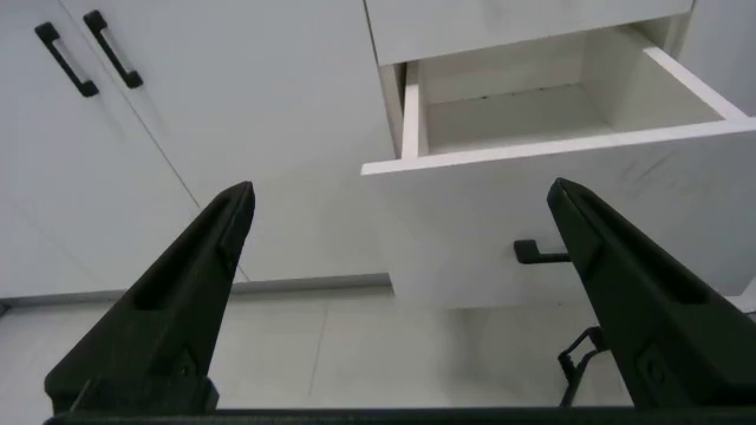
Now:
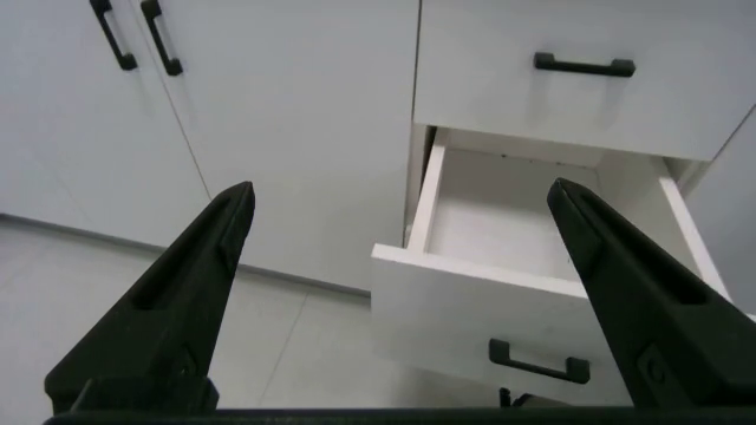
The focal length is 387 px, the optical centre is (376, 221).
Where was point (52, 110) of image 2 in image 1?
[32, 167]
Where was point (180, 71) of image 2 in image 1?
[140, 83]
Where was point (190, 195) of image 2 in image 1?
[185, 218]
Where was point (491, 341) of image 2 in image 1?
[516, 244]
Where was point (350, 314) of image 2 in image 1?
[376, 304]
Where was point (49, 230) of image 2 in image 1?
[61, 305]
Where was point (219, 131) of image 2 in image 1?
[194, 138]
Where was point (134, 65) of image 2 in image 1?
[95, 91]
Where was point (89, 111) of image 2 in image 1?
[66, 157]
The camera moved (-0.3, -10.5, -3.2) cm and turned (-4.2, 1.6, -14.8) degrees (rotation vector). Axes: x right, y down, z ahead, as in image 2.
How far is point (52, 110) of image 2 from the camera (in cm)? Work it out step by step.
In image 1: (32, 167)
Lens distortion: small
Without the rotation = (32, 167) rotated by (4.2, -1.6, 14.8) degrees = (35, 44)
Parallax in y = 44 - 110 = -66 px
Pixels from centre = 44 - 221 = -177 px
Depth = (focal length · move down - pixels from centre · move ahead) / parallax = (387 · (-10.5) - (-177) · (-3.2)) / (-66) = (-4063.5 - 566.4) / (-66) = -4629.9 / (-66) = 70.1 cm
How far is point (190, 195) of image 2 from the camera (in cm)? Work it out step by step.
In image 1: (185, 218)
Lens distortion: small
Without the rotation = (185, 218) rotated by (4.2, -1.6, 14.8) degrees = (181, 138)
Parallax in y = 138 - 195 = -57 px
Pixels from centre = 138 - 221 = -83 px
Depth = (focal length · move down - pixels from centre · move ahead) / parallax = (387 · (-10.5) - (-83) · (-3.2)) / (-57) = (-4063.5 - 265.6) / (-57) = -4329.1 / (-57) = 75.9 cm
